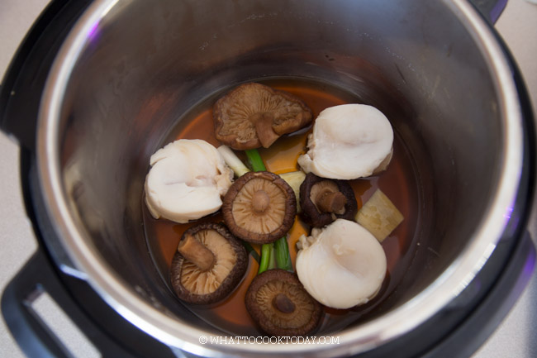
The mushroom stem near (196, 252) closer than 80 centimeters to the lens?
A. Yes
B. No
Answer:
A
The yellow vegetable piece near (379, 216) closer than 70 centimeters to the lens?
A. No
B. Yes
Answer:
B
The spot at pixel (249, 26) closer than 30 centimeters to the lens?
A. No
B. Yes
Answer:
A
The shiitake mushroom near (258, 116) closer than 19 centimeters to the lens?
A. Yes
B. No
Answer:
B
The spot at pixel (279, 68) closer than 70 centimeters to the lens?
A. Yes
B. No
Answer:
A
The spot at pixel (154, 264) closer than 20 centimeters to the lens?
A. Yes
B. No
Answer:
B
